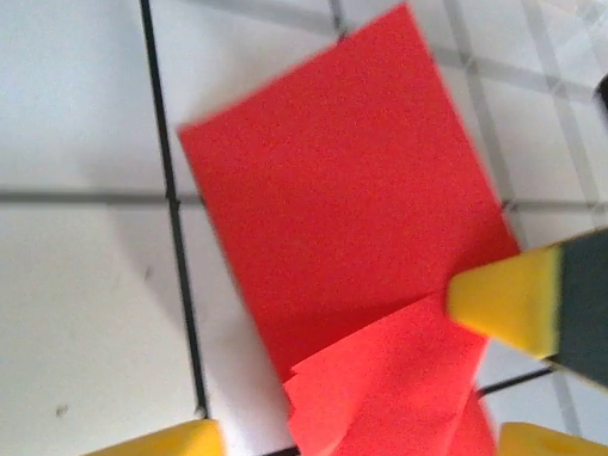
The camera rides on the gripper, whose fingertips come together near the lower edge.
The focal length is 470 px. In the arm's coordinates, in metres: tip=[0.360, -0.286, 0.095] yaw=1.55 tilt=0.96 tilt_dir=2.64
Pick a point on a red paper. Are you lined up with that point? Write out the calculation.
Red paper: at (349, 198)
Going straight down, the gripper lands at: (217, 446)
Offset right in the image ≈ 0.026 m
Offset up in the image ≈ 0.085 m
Image right, in the arm's axes = (cos(yaw), sin(yaw)) = (cos(1.55), sin(1.55)) = (0.021, 1.000)
Image up, in the arm's axes = (-sin(yaw), cos(yaw)) = (-1.000, 0.021)
Move = offset right × image right + offset up × image up = 0.026 × (0.021, 1.000) + 0.085 × (-1.000, 0.021) = (-0.084, 0.028) m
Goal = tip + move = (0.360, -0.286) + (-0.084, 0.028) = (0.276, -0.258) m
Length of the move = √((-0.084)² + 0.028²) = 0.089 m
Lined up (within 0.02 m)? 0.089 ≥ 0.02, so no
